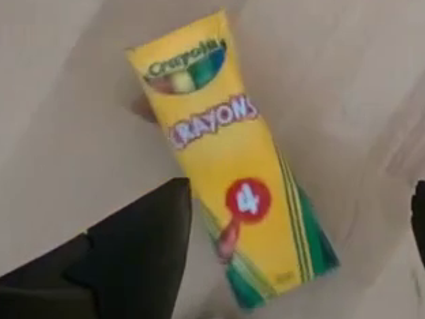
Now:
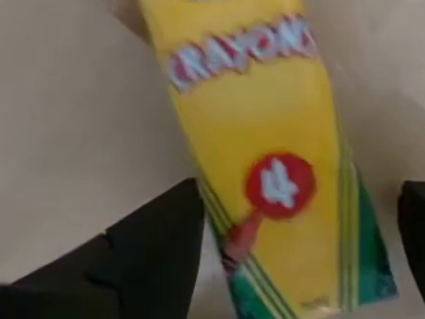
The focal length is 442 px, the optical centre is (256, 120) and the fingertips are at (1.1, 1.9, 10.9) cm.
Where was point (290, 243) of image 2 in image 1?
[261, 238]
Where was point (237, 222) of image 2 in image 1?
[224, 228]
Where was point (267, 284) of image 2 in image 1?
[251, 269]
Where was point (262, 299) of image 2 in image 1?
[249, 281]
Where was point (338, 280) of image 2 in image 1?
[298, 260]
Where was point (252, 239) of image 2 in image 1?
[236, 239]
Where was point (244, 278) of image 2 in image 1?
[235, 268]
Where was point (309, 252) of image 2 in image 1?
[275, 243]
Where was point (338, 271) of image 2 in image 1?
[296, 255]
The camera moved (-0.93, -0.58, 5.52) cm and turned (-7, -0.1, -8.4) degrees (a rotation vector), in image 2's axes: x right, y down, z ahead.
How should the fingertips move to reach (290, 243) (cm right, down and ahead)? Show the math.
Same point in image 1: (261, 238)
Lens distortion: small
With the camera's turn undone = (261, 238) rotated by (7, 0.1, 8.4) degrees = (249, 181)
Shift in y = 181 - 243 = -62 px
Pixels from centre = 181 - 120 = 61 px
Depth = (focal length · move down - pixels from centre · move ahead) / shift = (442 · (-0.58) - 61 · 5.52) / (-62) = (-256.36 - 336.72) / (-62) = -593.08 / (-62) = 9.6 cm
Right of the camera = (x - centre x) · depth / focal length = (290 - 256) · 9.6 / 442 = 0.7 cm
Down from the camera = (y - centre y) · depth / focal length = (243 - 120) · 9.6 / 442 = 2.7 cm
From the fingertips = (right, down, depth) - fingertips = (0.7, 2.7, 9.6) - (1.1, 1.9, 10.9) = (-0.4, 0.8, -1.3) cm
Between the fingers? yes
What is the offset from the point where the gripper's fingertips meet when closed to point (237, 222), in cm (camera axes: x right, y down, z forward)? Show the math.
Same point in image 1: (224, 228)
Lens distortion: small
With the camera's turn undone = (224, 228) rotated by (7, 0.1, 8.4) degrees = (214, 167)
Shift in y = 167 - 222 = -55 px
Pixels from centre = 167 - 120 = 47 px
Depth = (focal length · move down - pixels from centre · move ahead) / shift = (442 · (-0.58) - 47 · 5.52) / (-55) = (-256.36 - 259.44) / (-55) = -515.8 / (-55) = 9.4 cm
Right of the camera = (x - centre x) · depth / focal length = (237 - 256) · 9.4 / 442 = -0.4 cm
Down from the camera = (y - centre y) · depth / focal length = (222 - 120) · 9.4 / 442 = 2.2 cm
From the fingertips = (right, down, depth) - fingertips = (-0.4, 2.2, 9.4) - (1.1, 1.9, 10.9) = (-1.5, 0.3, -1.5) cm
Between the fingers? yes
